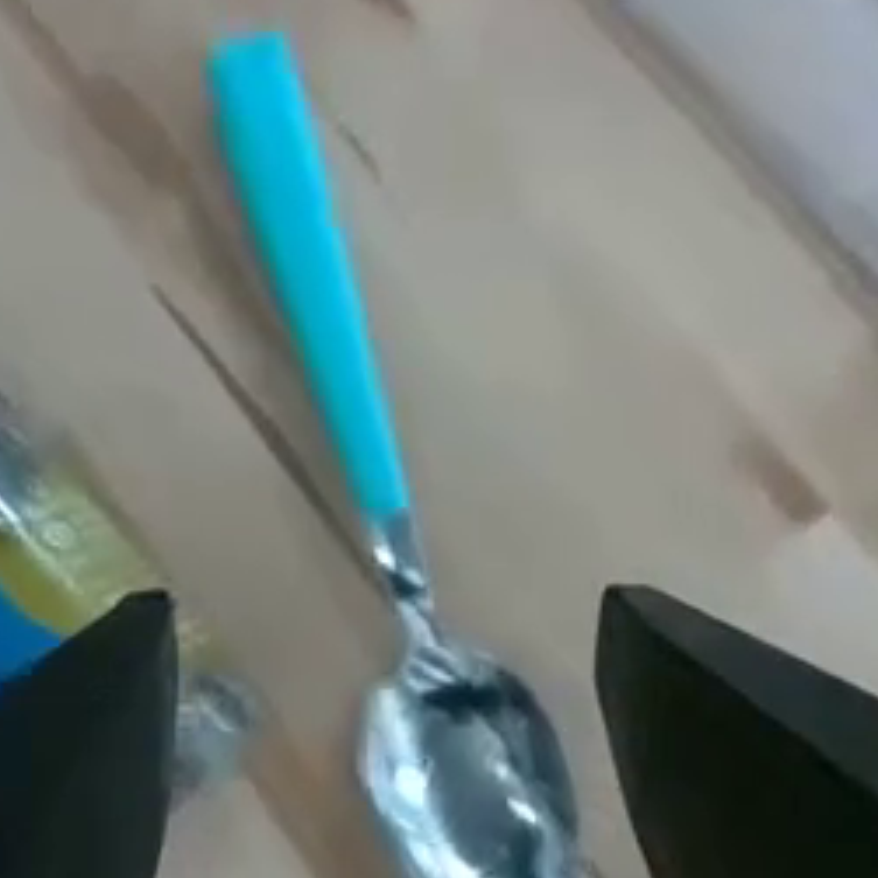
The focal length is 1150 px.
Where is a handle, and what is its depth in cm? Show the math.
Location: (267, 131)
Endpoints: (237, 41), (395, 515)
Apparent size = sqrt((395 - 237)**2 + (515 - 41)**2) = 500 px
True size ~ 10.9 cm
Distance = focal length * true size / apparent size = 1150 * 10.9 / 500 = 25.1 cm
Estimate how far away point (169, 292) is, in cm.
25.2
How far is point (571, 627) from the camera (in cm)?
23.5
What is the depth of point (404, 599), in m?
0.236
